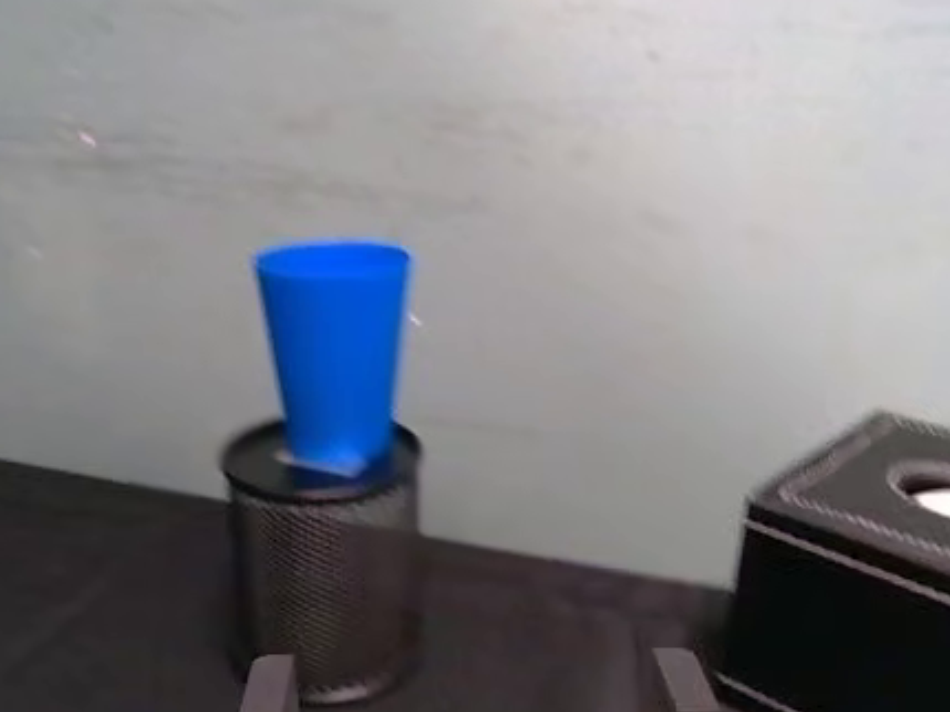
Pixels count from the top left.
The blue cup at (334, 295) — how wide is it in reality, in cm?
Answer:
4.8 centimetres.
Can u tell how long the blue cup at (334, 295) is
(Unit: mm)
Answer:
98 millimetres.
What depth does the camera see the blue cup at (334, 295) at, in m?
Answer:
0.319 metres.
